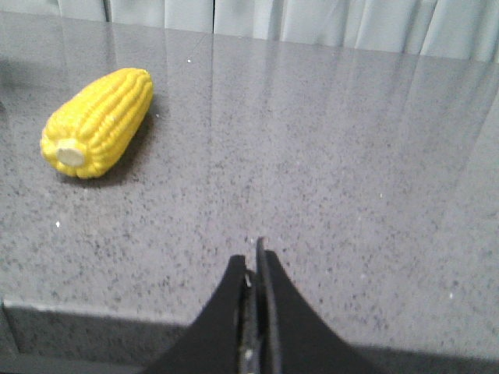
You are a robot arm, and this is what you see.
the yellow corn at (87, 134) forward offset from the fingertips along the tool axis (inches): 5.8
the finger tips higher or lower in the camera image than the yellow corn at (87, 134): lower
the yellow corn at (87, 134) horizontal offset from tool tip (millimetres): left 108
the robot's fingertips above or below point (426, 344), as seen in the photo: above
